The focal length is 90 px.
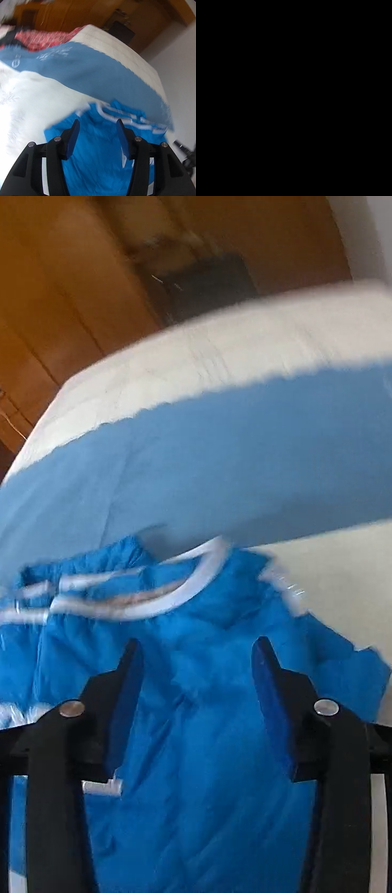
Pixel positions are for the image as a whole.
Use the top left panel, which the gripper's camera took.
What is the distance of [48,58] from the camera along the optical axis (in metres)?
0.275

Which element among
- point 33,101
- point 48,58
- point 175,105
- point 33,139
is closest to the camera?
point 33,139

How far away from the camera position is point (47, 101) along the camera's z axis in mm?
218

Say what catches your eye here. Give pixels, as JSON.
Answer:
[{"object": "white bedspread", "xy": [15, 98]}, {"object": "wide duller blue band", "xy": [90, 72]}, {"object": "bright blue jacket", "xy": [98, 143]}]

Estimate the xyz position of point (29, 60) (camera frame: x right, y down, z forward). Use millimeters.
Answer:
(-242, -134, 242)

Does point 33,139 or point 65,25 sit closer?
point 33,139

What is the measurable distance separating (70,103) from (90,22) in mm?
1758

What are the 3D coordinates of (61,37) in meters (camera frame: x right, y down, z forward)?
(-0.332, -0.552, 0.670)

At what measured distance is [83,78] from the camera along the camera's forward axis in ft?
1.040

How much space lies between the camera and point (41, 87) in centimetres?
22.4

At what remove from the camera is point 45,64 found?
25.8 centimetres

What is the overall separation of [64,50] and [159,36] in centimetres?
261.7

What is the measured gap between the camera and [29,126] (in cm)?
16.8

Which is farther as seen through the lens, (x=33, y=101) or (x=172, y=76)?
(x=172, y=76)

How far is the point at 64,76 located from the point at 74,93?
0.067 metres

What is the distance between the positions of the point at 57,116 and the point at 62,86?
0.297ft

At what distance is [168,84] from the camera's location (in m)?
1.171

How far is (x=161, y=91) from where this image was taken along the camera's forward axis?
29.99 inches
